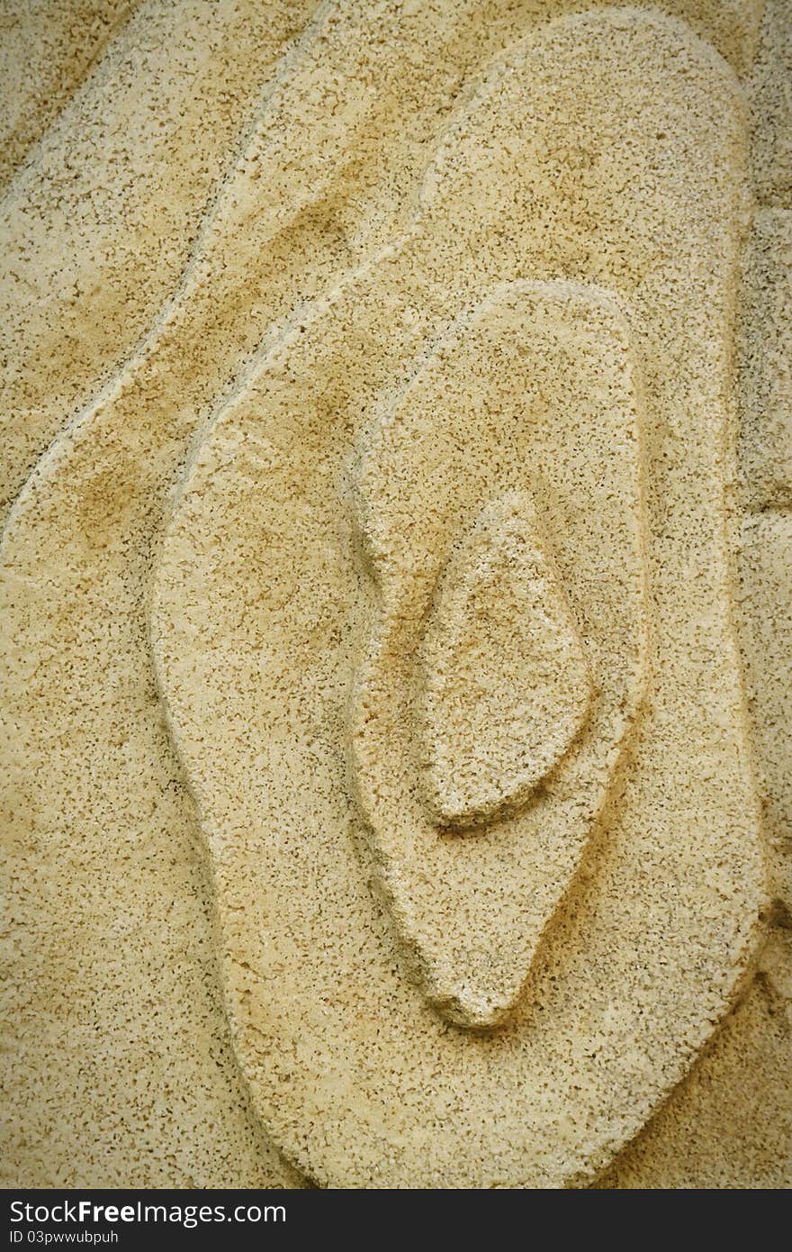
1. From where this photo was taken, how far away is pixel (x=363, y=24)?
It's 786 mm away.
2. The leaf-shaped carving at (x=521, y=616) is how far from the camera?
Maybe 766 mm.
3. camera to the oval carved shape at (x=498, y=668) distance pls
Maybe 767 mm.
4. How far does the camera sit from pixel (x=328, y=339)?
Roughly 785 mm.
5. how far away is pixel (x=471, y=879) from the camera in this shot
Maybe 757 mm.
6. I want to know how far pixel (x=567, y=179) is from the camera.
795 mm.
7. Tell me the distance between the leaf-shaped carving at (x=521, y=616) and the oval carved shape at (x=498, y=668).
Looks like 31 mm.
